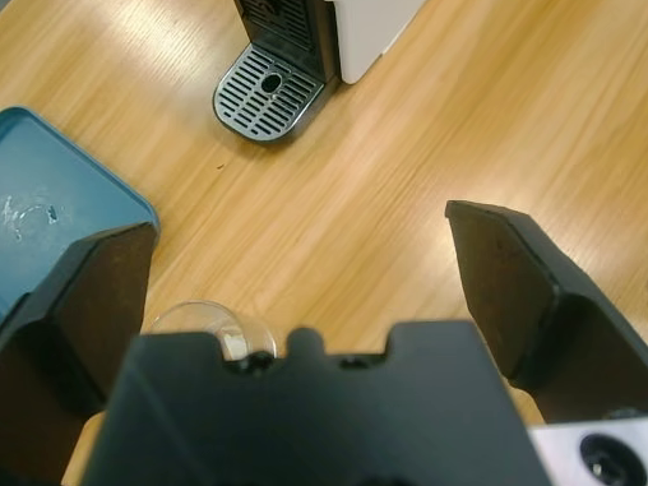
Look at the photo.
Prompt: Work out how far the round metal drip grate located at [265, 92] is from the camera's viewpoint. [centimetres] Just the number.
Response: 32.5

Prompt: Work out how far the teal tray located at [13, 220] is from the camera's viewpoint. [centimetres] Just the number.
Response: 34.9

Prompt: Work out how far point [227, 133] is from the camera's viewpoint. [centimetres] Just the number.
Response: 34.9

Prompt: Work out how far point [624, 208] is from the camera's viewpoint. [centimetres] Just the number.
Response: 29.7

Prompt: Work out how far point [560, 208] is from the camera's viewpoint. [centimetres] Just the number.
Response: 30.2

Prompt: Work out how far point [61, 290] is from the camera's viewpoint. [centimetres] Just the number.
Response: 7.5

